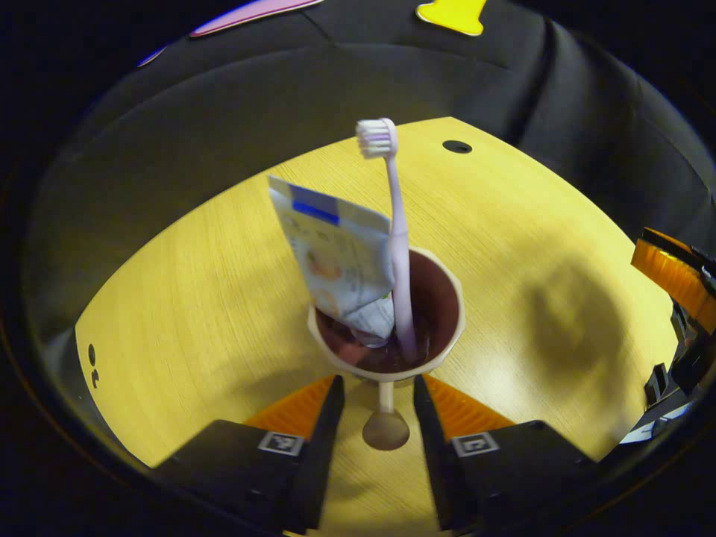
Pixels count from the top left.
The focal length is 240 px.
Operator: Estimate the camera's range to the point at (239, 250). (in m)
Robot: approximately 0.276m
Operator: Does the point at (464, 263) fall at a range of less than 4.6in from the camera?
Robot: no
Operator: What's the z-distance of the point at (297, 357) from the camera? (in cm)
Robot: approximately 20.8cm
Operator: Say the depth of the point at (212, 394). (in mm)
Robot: approximately 186mm
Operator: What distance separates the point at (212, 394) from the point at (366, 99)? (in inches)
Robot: approximately 20.0in
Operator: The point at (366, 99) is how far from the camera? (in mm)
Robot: approximately 301mm
